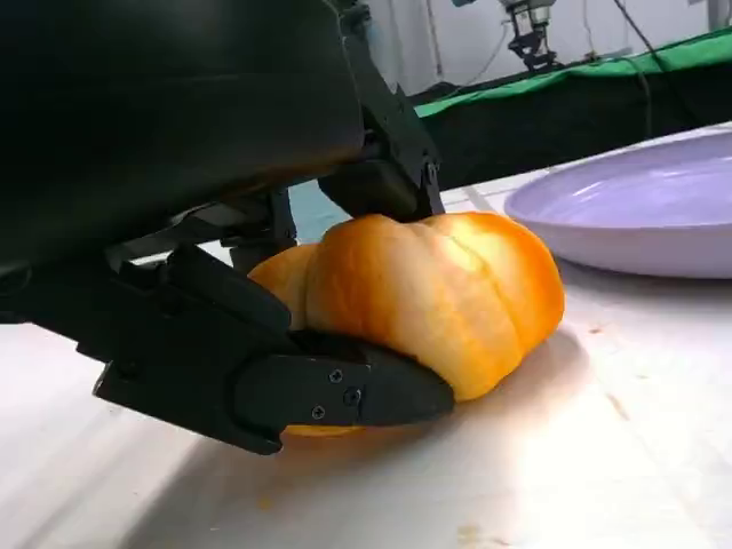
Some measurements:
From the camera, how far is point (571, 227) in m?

It's roughly 0.167m from the lens.

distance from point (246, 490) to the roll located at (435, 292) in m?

Close to 0.069m.

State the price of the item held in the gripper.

Can't tell from the photo

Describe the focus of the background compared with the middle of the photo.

Background is somewhat blurrier

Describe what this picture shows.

A black robotic gripper holds a golden-orange bread roll over a white surface, with a purple plate off to the right.

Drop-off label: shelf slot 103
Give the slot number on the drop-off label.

103

